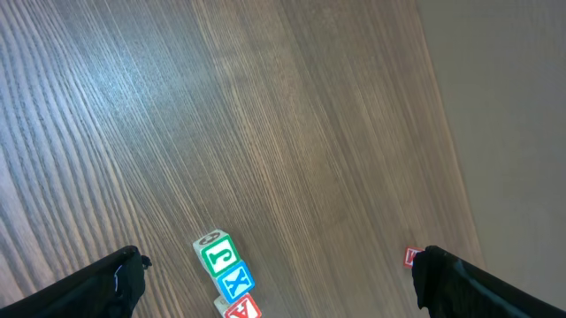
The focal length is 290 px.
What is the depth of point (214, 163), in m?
0.291
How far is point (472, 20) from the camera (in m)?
0.421
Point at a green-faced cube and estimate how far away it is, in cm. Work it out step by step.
Location: (215, 248)
Edges: (206, 234), (227, 269)
Apparent size = √((227 - 206)² + (269 - 234)²) = 41 px
Physical size ≈ 3.8 cm
Depth = focal length · physical size / apparent size = 290 · 3.8 / 41 = 26.9 cm
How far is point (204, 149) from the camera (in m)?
0.288
